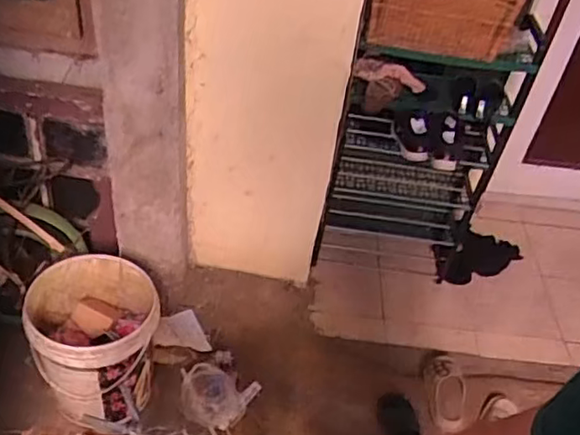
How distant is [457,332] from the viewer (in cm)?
203.5

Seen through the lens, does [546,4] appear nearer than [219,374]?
No

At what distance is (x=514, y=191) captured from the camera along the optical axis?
99.36 inches

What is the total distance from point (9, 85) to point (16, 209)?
30.1 cm

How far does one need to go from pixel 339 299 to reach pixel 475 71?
2.694 feet

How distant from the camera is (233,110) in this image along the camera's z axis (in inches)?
64.97

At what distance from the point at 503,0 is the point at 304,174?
0.699 metres

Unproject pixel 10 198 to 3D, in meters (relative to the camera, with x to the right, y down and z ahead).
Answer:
(-0.725, -0.047, 1.586)

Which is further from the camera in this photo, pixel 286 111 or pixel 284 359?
pixel 284 359

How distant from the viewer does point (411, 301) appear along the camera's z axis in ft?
6.908

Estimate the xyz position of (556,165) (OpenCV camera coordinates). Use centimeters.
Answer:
(105.0, -19.8, 254.0)

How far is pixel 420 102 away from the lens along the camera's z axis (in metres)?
2.041

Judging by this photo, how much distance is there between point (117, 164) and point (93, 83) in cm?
21.3

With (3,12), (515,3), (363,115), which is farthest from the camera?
(363,115)

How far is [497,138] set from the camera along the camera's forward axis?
2099mm

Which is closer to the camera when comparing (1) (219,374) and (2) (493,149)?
(1) (219,374)

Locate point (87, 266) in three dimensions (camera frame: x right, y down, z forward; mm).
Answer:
(-515, 127, 1547)

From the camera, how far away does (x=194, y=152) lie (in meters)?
1.719

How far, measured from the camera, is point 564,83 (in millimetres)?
2407

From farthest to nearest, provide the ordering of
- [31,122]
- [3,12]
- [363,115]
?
[363,115] → [31,122] → [3,12]

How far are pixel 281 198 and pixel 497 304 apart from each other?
889mm

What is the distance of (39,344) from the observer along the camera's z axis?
1.360 m

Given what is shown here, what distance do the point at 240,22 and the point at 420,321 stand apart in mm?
1107
